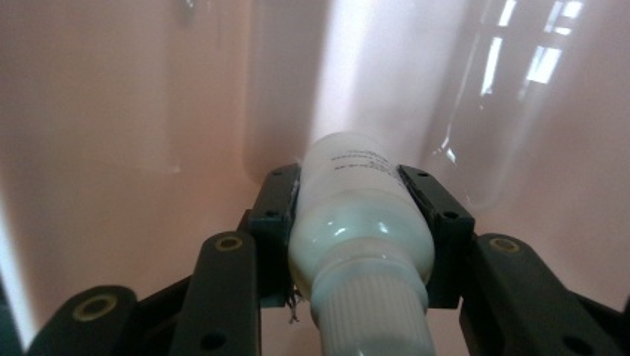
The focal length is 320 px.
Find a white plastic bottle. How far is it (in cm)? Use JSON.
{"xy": [361, 241], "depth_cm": 6.6}
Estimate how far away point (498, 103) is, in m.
0.157
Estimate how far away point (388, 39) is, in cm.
14.8
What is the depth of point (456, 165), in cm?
17.2
